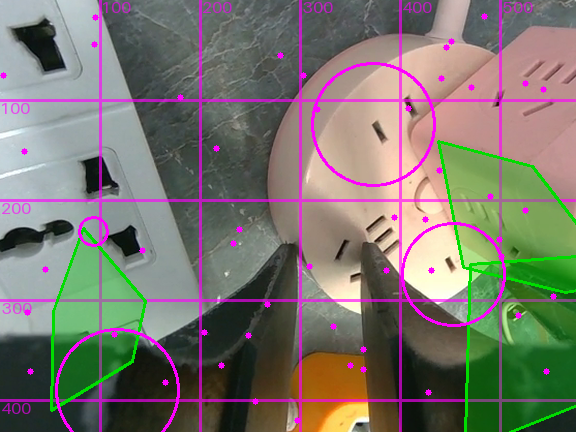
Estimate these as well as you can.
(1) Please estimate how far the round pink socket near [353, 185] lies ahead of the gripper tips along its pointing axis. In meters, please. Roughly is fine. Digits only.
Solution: 0.01
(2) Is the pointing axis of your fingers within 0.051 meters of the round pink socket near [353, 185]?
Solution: Yes
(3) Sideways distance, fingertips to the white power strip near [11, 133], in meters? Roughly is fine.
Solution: 0.07 to the left
